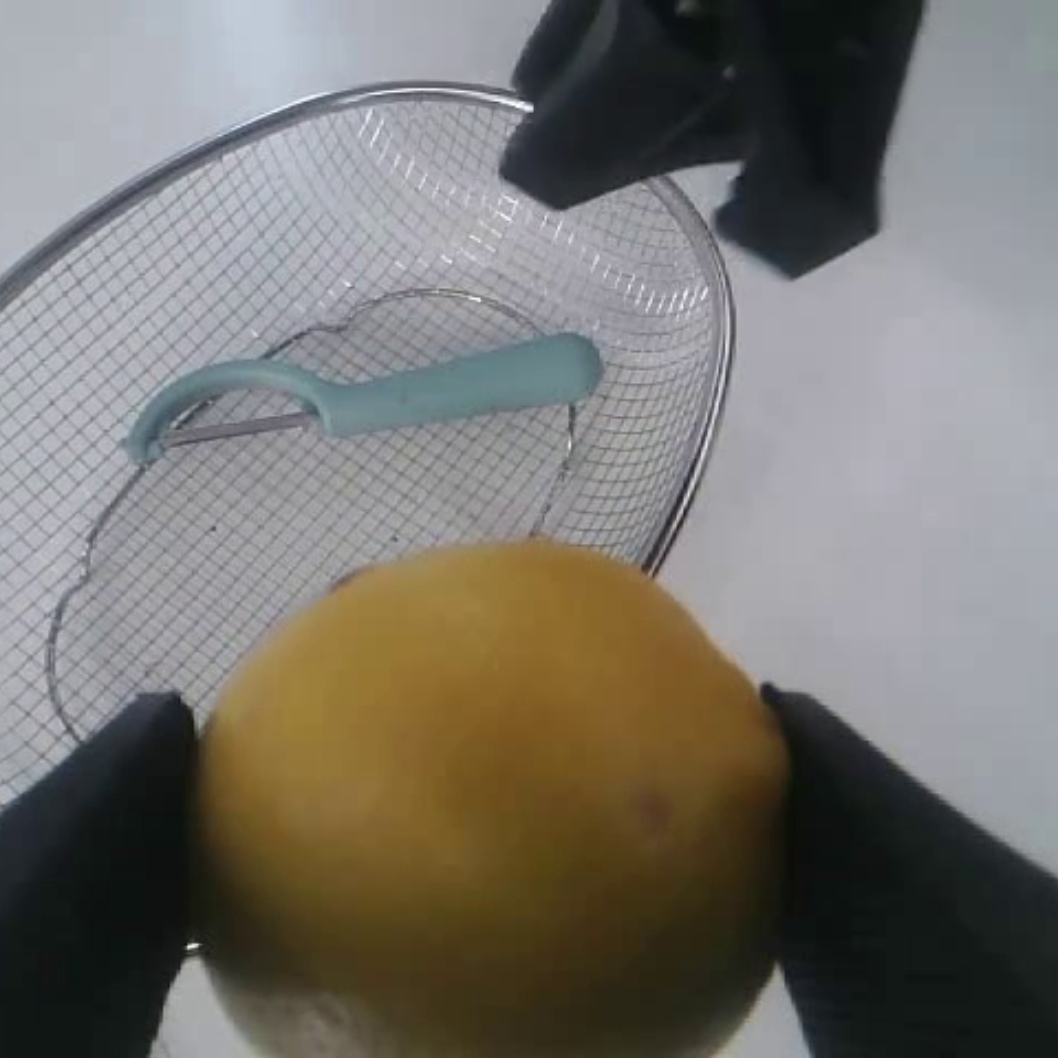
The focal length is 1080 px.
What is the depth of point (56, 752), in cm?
32.4
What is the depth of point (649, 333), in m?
0.350
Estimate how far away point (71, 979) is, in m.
0.087
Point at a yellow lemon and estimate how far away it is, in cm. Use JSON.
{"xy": [490, 807], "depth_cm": 9.3}
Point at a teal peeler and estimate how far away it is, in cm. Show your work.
Position in the image: (386, 400)
Opposite edges: (137, 420), (600, 360)
Size in the image = √((600 - 137)² + (420 - 360)²) = 467 px
True size ≈ 15.7 cm
Depth = focal length × true size / size in the image = 1080 × 15.7 / 467 = 36.3 cm
